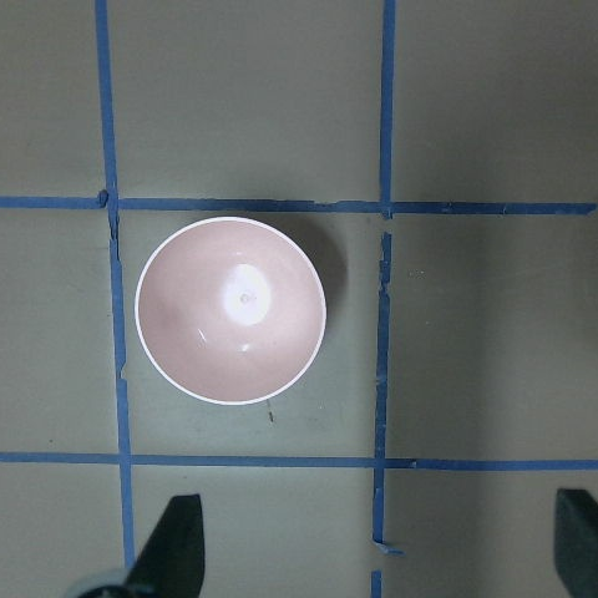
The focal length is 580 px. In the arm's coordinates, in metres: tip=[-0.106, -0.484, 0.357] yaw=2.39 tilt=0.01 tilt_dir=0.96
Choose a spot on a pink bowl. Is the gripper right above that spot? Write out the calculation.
Pink bowl: at (231, 304)
Spot straight below the gripper: (346, 315)
Error right in the picture ≈ -0.101 m
Error up in the picture ≈ 0.013 m
Picture right, in the arm's axes = (cos(yaw), sin(yaw)) = (cos(2.39), sin(2.39)) = (-0.731, 0.683)
Picture up, in the arm's axes = (-sin(yaw), cos(yaw)) = (-0.683, -0.731)
Move = error right × picture right + error up × picture up = -0.101 × (-0.731, 0.683) + 0.013 × (-0.683, -0.731) = (0.065, -0.078) m
Goal = tip + move = (-0.106, -0.484) + (0.065, -0.078) = (-0.041, -0.562) m
Distance to move = √(0.065² + (-0.078)²) = 0.102 m
Lined up (within 0.02 m)? 0.102 ≥ 0.02, so no
